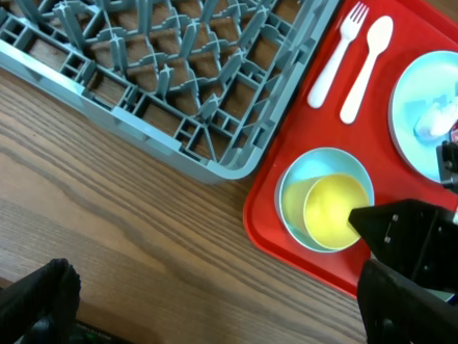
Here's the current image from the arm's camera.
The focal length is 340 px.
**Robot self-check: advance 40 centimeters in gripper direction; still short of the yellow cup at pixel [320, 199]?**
no

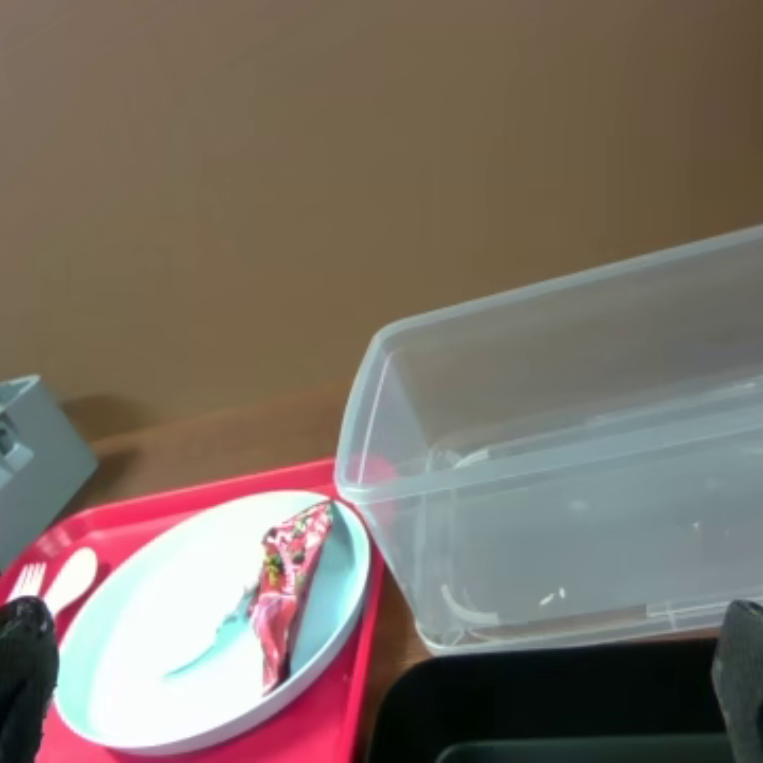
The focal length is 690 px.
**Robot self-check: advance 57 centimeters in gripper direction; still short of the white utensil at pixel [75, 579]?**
no

